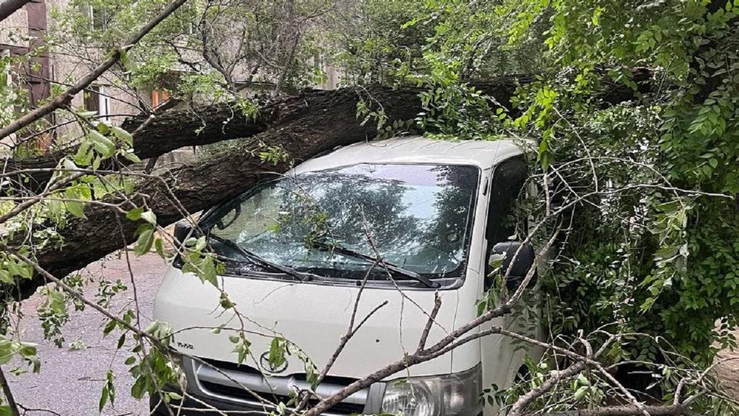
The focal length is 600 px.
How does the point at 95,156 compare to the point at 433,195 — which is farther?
the point at 433,195

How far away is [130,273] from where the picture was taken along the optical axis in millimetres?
1723

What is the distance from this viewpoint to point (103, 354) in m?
5.89

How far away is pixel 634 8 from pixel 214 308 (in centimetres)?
288

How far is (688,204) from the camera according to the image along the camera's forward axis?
2988 millimetres

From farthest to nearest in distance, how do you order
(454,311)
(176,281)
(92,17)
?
1. (92,17)
2. (176,281)
3. (454,311)

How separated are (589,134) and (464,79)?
1.74m

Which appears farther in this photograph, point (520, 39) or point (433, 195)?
point (520, 39)

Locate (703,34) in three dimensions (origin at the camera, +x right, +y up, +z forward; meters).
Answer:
(1.84, 0.96, 3.28)

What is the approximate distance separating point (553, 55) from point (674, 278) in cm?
278

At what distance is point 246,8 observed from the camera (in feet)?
38.7

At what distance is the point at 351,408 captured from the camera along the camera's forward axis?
2.76 meters

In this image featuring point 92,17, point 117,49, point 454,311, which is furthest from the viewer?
point 92,17

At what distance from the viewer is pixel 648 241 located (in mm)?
3920

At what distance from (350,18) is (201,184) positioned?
34.8 ft

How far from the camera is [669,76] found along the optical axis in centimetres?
374

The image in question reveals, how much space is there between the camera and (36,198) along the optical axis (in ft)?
4.85

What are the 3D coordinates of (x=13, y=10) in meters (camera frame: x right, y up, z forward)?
(-0.87, 0.48, 1.46)

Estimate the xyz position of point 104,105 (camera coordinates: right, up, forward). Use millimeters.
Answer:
(-5629, 2189, 12695)

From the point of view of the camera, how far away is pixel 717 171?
332 centimetres

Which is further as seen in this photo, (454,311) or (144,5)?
(144,5)

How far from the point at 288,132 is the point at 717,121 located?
263 centimetres

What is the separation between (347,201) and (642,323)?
202 centimetres
